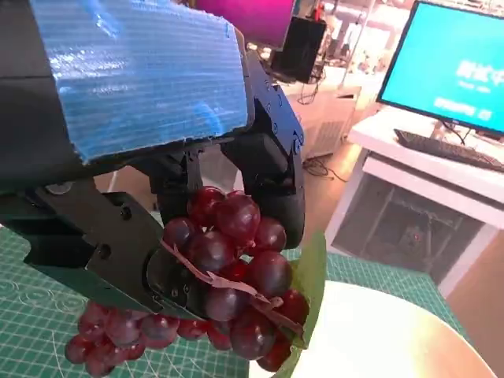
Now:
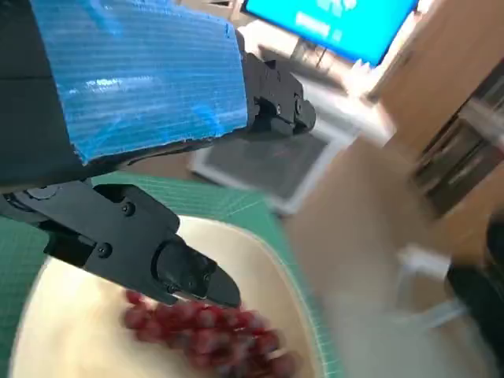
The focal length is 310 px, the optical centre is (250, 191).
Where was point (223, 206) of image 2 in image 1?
[382, 284]
